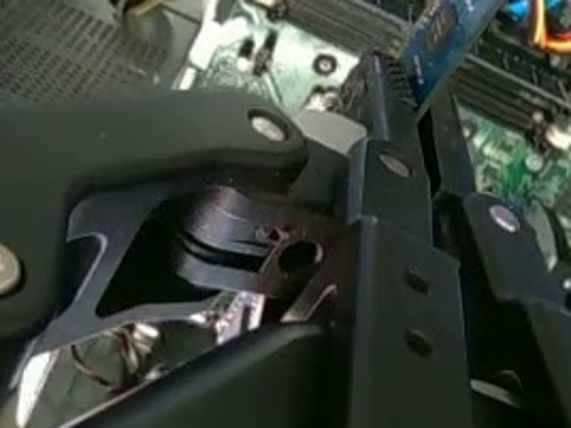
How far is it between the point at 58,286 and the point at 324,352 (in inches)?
1.10

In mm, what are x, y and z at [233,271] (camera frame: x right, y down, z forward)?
(-7, 8, 115)

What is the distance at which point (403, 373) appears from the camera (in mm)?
81

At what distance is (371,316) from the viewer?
8.7 cm

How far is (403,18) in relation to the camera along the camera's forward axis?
363 mm

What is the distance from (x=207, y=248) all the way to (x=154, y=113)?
0.065ft

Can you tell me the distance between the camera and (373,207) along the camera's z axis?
0.11m

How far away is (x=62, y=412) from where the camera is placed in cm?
38.3

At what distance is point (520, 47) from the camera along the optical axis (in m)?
0.38

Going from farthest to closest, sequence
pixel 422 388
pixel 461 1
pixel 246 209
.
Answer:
1. pixel 461 1
2. pixel 246 209
3. pixel 422 388

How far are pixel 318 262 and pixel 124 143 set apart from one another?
0.03 meters

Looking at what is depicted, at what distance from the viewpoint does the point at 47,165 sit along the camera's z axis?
0.09 metres

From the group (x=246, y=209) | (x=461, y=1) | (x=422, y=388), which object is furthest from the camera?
(x=461, y=1)

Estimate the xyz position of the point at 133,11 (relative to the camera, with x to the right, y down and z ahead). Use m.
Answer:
(-0.067, -0.090, 0.374)

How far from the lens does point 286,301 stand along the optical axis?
11.8 centimetres

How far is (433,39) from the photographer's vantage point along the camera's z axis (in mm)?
162

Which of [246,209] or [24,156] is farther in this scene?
[246,209]

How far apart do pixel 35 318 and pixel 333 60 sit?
328 mm

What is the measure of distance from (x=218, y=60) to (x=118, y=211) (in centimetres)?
31.1

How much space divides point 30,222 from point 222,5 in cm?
32.3

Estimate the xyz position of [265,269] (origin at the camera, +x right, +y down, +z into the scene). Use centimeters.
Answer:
(-0.3, 0.7, 11.7)

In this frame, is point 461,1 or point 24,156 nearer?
point 24,156
